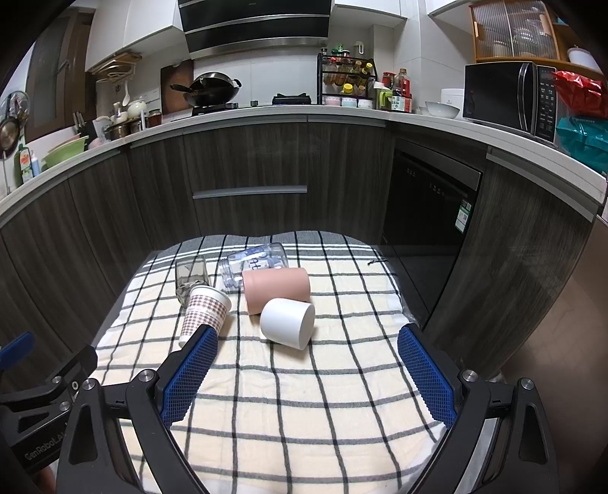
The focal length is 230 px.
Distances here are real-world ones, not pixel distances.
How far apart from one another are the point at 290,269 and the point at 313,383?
7.28 inches

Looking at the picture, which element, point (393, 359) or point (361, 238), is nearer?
point (393, 359)

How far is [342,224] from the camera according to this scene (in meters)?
1.197

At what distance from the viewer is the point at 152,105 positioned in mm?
1144

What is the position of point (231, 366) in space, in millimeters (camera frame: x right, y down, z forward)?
(-106, 150, 297)

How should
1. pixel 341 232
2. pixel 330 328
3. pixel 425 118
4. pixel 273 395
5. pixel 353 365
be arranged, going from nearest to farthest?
pixel 273 395 → pixel 353 365 → pixel 330 328 → pixel 425 118 → pixel 341 232

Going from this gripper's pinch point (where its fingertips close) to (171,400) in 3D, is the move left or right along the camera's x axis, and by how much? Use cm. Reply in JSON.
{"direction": "left", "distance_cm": 4.8}

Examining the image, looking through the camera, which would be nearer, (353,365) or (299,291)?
(353,365)

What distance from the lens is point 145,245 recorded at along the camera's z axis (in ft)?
3.858

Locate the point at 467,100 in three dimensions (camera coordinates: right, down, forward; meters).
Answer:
(0.600, -0.600, 0.553)

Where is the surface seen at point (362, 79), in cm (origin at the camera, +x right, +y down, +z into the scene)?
(33.5, -108.6, 105.5)

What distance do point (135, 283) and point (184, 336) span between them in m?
0.278

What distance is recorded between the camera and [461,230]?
0.524m

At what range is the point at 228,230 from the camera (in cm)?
119.5

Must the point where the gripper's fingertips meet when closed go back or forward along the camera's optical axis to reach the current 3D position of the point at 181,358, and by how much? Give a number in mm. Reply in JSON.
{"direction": "back", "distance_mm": 51}

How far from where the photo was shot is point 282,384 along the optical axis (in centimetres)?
28.1

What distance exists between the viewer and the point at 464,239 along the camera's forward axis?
0.516m

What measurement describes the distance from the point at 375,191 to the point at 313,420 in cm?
106.1

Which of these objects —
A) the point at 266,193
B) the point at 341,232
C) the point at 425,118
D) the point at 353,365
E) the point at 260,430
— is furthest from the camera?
the point at 341,232

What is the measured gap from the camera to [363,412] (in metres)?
0.244

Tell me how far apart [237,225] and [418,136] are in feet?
3.116

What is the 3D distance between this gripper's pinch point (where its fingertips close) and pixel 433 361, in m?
0.072

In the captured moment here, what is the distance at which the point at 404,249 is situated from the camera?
3.065ft

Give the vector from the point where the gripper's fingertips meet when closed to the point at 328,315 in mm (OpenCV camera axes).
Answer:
(37, 54, 252)

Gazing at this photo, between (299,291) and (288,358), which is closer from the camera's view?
(288,358)

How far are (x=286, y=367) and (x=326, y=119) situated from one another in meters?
0.974

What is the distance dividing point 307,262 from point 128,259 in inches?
43.12
